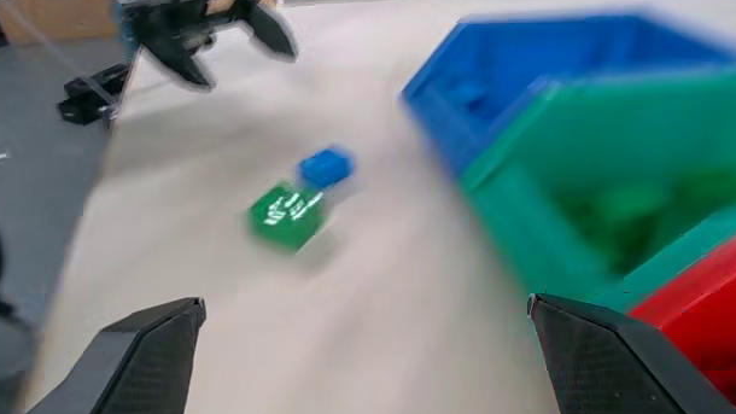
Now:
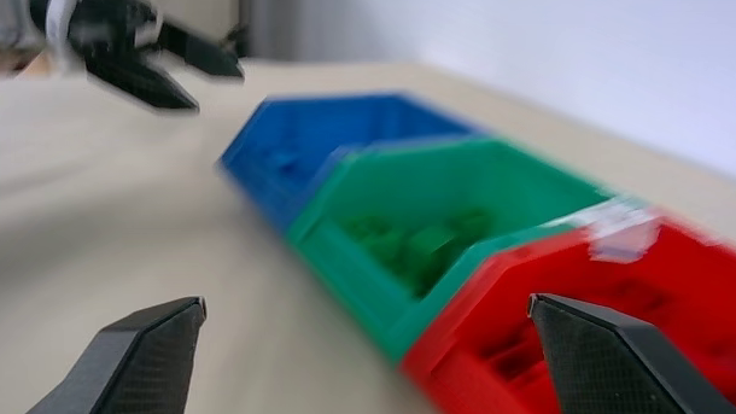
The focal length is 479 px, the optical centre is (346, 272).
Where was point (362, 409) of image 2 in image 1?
[513, 401]
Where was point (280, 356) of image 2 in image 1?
[429, 319]
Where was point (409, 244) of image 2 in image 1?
[615, 206]
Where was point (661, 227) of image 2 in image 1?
out of view
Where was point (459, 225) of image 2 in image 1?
[695, 187]
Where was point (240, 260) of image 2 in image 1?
[407, 205]
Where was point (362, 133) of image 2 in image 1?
[578, 63]
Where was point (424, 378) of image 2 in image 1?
hidden
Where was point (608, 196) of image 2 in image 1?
out of view
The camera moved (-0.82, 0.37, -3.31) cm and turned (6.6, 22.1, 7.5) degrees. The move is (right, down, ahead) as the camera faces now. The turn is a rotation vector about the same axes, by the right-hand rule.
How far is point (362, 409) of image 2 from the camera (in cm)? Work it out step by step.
Match in image 1: (513, 401)
Lens distortion: small
With the camera's turn undone = (513, 401) rotated by (-6.6, -22.1, -7.5) degrees = (343, 442)
Parallax in y = 442 - 409 = 33 px
Pixels from centre = 442 - 272 = 170 px
Depth = (focal length * move down - pixels from centre * move ahead) / parallax = (479 * 0.37 - 170 * (-3.31)) / 33 = (177.23 - (-562.7)) / 33 = 739.93 / 33 = 22.4 cm
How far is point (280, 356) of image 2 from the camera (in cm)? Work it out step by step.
Match in image 1: (429, 319)
Lens distortion: small
With the camera's turn undone = (429, 319) rotated by (-6.6, -22.1, -7.5) degrees = (251, 377)
Parallax in x = 251 - 280 = -29 px
Pixels from centre = 251 - 346 = -95 px
Depth = (focal length * move right - pixels from centre * move ahead) / parallax = (479 * (-0.82) - (-95) * (-3.31)) / (-29) = (-392.78 - 314.45) / (-29) = -707.23 / (-29) = 24.4 cm
